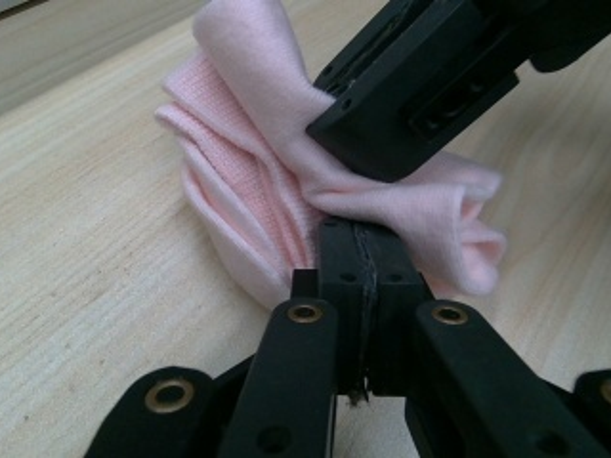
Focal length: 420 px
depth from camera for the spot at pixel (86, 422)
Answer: 9.2 cm
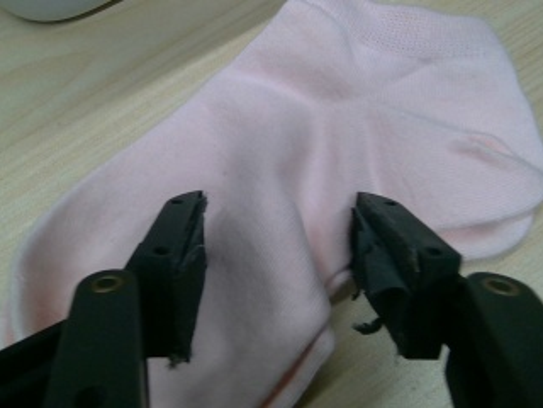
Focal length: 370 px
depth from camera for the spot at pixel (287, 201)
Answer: 9.9 cm
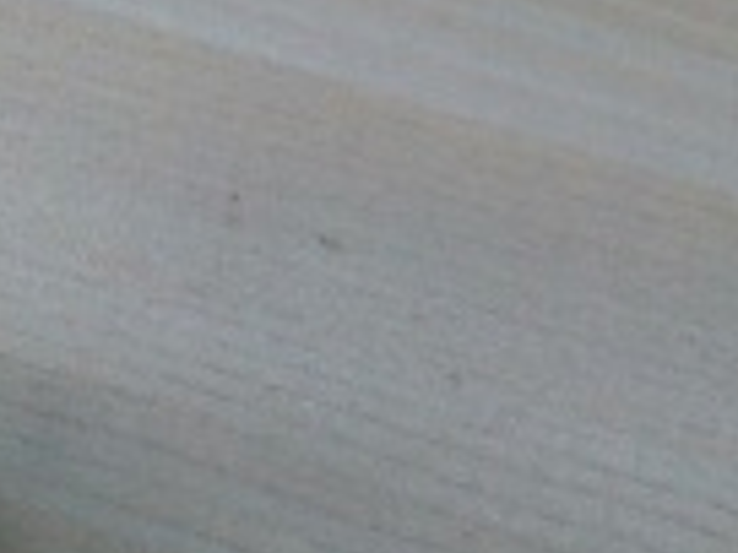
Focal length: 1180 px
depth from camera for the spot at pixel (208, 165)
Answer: 11.8 cm
